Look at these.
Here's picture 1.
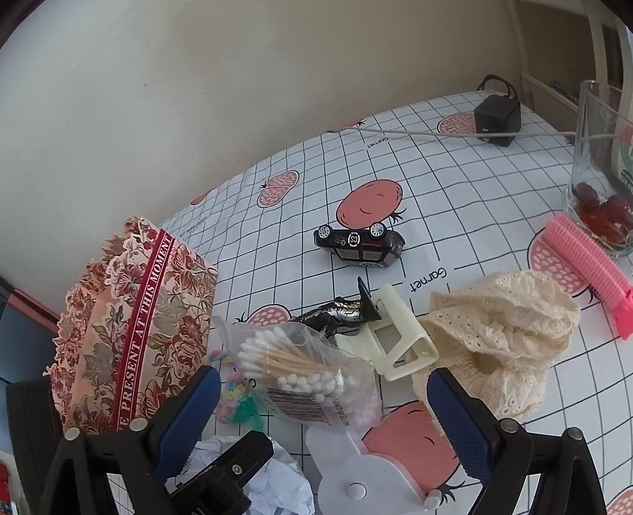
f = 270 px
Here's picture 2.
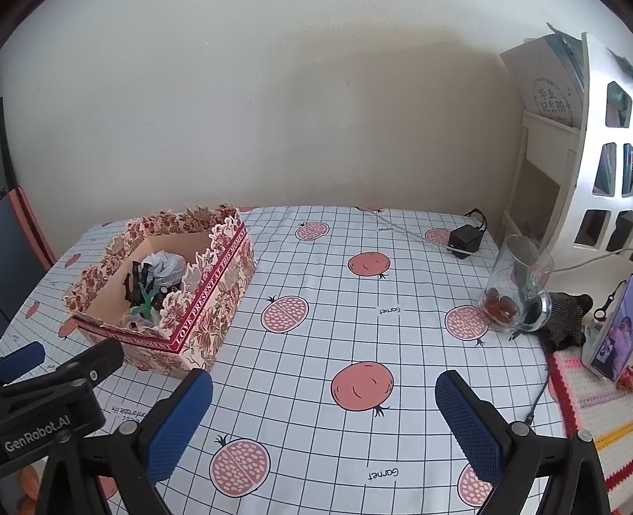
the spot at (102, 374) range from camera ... 9.6 centimetres.
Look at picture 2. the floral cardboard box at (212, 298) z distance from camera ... 30.7 centimetres.
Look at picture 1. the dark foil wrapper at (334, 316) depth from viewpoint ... 15.8 centimetres.
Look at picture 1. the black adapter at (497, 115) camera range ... 20.5 centimetres.
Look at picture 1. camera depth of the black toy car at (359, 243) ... 19.5 centimetres.
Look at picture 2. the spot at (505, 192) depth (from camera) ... 54.2 centimetres.
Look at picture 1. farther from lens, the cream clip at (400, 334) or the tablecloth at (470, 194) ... The tablecloth.
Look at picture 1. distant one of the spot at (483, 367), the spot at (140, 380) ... The spot at (140, 380).
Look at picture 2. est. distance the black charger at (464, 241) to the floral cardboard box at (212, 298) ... 40.5 centimetres.
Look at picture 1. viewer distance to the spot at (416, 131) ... 30.1 centimetres.
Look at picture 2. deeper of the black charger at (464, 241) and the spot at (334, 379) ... The black charger at (464, 241).
